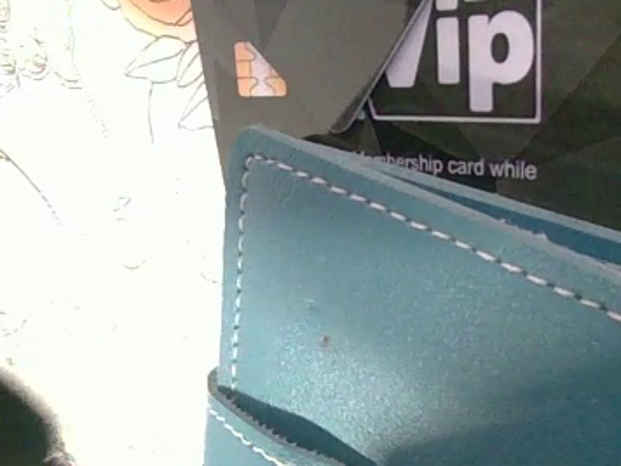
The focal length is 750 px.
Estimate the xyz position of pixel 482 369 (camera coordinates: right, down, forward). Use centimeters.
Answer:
(1.9, 1.5, 8.0)

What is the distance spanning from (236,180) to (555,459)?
5.4 centimetres

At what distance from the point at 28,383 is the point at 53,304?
1.37 inches

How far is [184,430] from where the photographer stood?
6.28 inches

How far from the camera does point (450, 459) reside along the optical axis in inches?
3.35

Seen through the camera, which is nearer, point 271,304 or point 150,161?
point 271,304

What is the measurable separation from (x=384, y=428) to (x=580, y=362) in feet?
0.092

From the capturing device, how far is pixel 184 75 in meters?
0.133

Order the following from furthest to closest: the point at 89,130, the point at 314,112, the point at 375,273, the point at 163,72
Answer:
1. the point at 89,130
2. the point at 163,72
3. the point at 314,112
4. the point at 375,273

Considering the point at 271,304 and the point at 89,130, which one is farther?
the point at 89,130

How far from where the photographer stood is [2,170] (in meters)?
0.190

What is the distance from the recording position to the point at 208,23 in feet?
0.405

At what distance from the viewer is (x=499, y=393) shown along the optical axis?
79 millimetres

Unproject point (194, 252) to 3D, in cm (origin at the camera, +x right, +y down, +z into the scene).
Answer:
(-2.1, 0.4, 14.2)

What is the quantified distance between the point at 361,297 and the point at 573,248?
0.083 feet

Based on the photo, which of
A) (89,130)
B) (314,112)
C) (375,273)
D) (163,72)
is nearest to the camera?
(375,273)

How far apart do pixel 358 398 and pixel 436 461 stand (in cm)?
1.3

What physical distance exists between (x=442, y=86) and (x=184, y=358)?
0.084 m

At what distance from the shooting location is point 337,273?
9.2 cm

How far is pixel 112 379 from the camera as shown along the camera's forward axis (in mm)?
176

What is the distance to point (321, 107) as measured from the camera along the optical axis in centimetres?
11.0

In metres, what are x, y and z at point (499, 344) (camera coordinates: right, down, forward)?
(0.020, 0.012, 0.078)

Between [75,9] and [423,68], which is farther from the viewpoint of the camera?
[75,9]
